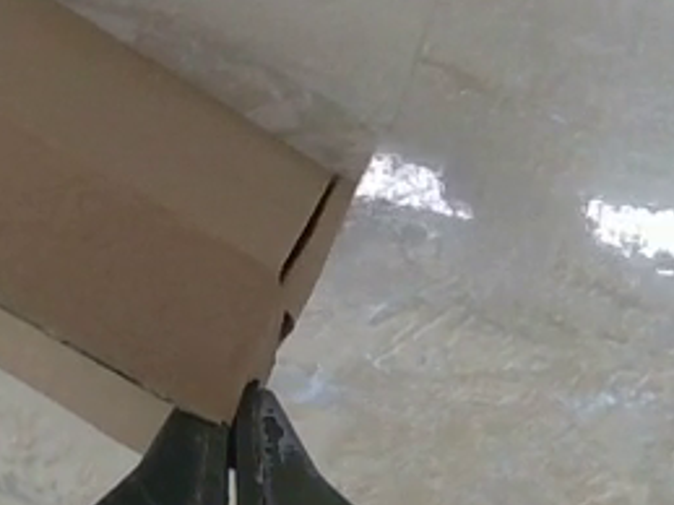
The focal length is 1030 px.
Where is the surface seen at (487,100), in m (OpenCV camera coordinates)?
(0.037, -0.038, 0.263)

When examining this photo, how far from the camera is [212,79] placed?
0.272m

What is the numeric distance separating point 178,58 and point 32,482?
14.7 cm

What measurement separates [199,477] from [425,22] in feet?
0.594

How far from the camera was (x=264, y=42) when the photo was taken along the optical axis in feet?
0.874

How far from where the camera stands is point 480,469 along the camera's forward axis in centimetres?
29.7

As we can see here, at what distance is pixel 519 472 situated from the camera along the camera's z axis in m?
0.296

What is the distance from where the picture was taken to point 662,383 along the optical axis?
11.06 inches

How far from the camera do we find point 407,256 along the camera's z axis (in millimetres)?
280

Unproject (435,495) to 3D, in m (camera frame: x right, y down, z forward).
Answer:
(0.028, 0.071, 0.302)

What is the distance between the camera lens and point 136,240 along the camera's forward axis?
15.8cm

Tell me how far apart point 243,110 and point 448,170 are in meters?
0.056

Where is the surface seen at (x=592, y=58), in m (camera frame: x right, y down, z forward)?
(0.061, -0.047, 0.257)

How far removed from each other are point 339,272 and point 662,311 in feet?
0.279

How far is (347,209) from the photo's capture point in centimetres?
27.5

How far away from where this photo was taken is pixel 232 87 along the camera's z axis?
27.1 centimetres

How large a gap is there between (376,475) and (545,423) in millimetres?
51
